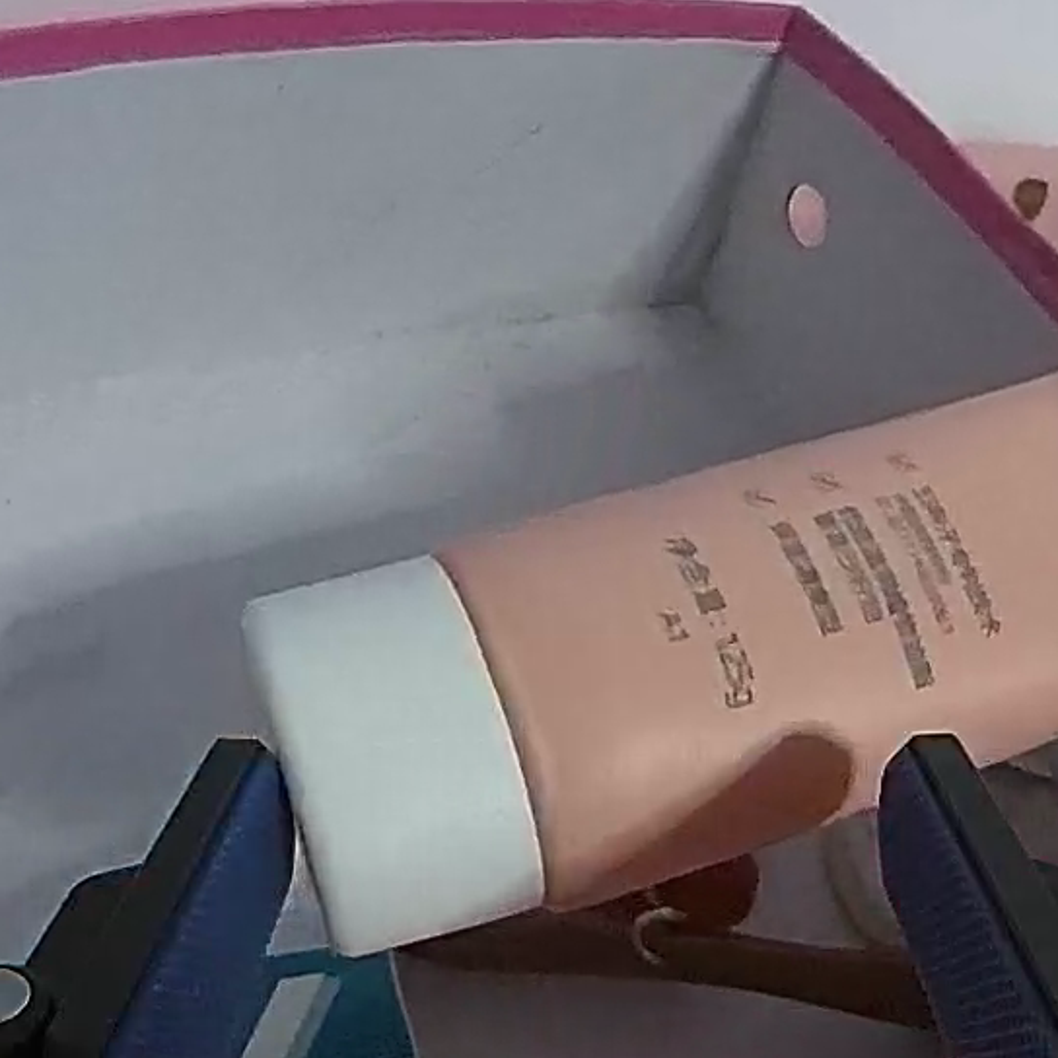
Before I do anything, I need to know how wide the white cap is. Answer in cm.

About 2.3cm across.

